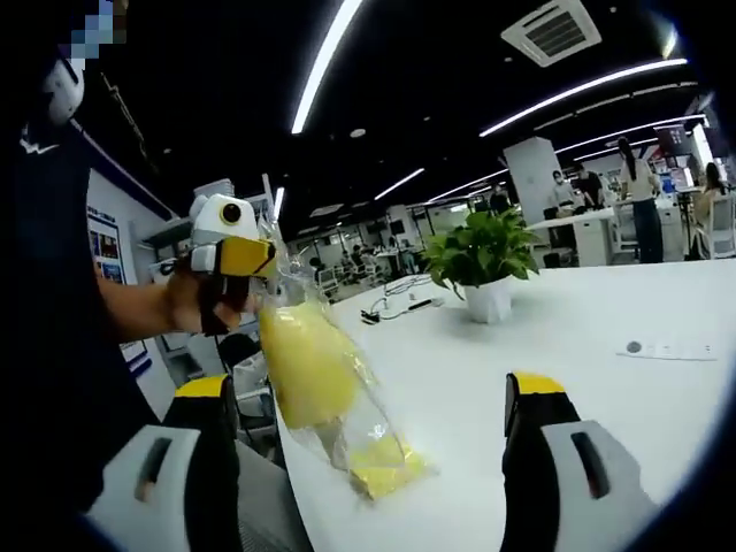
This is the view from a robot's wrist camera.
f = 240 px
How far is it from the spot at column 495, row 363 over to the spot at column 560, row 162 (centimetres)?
617.8
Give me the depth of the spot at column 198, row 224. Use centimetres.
20.3
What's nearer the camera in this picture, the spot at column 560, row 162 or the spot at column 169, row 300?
spot at column 169, row 300
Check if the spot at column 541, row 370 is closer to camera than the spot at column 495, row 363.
yep
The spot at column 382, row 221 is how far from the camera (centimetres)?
609.9
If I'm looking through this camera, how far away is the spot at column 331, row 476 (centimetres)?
26.8
